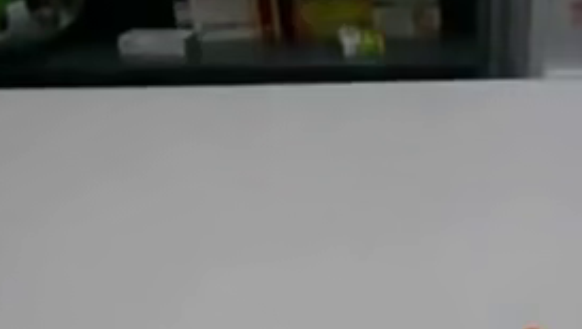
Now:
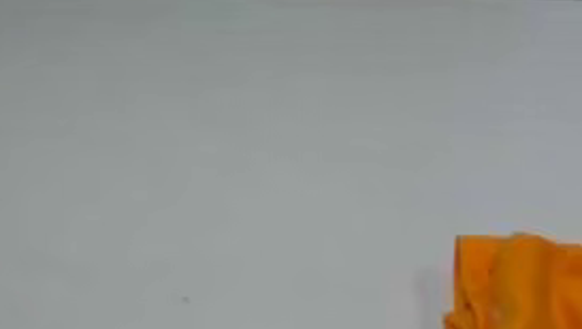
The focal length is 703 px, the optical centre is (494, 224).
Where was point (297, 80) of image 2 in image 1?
[211, 314]
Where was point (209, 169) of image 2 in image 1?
out of view
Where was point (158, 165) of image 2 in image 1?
out of view
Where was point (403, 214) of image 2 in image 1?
out of view
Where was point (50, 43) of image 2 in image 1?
out of view
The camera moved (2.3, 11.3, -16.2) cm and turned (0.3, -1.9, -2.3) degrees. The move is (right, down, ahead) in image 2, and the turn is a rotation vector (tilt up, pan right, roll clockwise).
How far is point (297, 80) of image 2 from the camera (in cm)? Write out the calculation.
In image 1: (211, 314)
Lens distortion: small
Without the rotation = (211, 314) rotated by (-0.3, 1.9, 2.3) degrees = (234, 306)
Parallax in y = 306 − 80 = 226 px
Pixels from centre = 306 − 224 = 82 px
Depth = (focal length × move down − pixels from centre × move ahead) ÷ parallax = (703 × 11.3 − 82 × (-16.2)) ÷ 226 = (7943.9 − (-1328.4)) ÷ 226 = 9272.3 ÷ 226 = 41.0 cm
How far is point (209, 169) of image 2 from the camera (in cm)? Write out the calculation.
In image 1: out of view, so can't triangulate
Depth ≈ 32.2 cm
